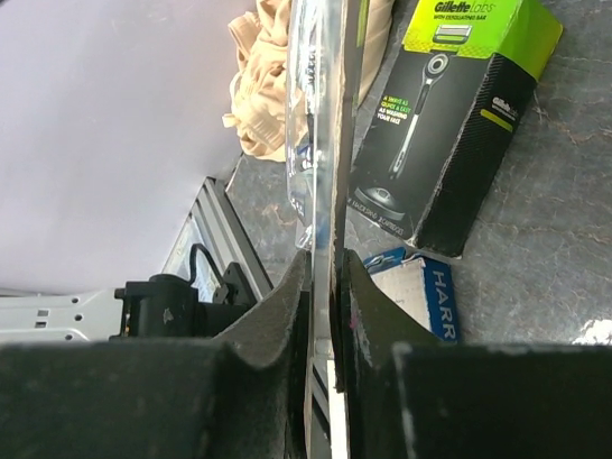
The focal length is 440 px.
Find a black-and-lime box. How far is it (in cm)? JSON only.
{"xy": [479, 40], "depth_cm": 29.3}
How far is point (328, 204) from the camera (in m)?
0.111
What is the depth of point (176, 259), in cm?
75.5
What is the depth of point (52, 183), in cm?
63.1
